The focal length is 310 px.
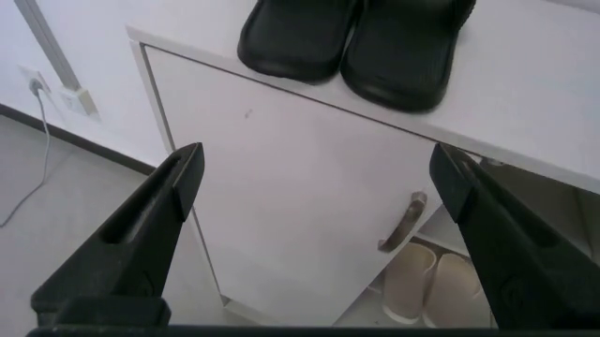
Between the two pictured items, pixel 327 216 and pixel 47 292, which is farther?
pixel 327 216

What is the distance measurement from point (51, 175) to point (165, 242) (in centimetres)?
125.8

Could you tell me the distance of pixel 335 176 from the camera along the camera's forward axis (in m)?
0.288

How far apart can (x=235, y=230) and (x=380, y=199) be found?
0.804ft

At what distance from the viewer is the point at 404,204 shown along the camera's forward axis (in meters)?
0.283

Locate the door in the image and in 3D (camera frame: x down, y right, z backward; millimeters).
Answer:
[280, 187], at (23, -20, -333)

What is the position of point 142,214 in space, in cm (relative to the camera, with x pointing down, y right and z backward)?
(1.4, -4.7, -9.1)

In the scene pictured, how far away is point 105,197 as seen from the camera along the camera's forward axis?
1025mm

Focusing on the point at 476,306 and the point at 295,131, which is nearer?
the point at 295,131

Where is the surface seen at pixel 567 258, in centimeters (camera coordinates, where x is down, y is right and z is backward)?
(2.2, 6.5, -7.3)

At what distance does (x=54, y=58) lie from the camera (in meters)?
0.790

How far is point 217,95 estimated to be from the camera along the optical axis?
26.4 cm

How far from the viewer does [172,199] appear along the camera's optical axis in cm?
10.1

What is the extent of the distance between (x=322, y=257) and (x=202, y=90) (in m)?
0.271

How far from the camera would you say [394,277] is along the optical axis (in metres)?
0.608

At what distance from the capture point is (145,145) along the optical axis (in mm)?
958

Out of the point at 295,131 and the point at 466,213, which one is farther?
the point at 295,131

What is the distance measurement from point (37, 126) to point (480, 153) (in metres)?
1.425
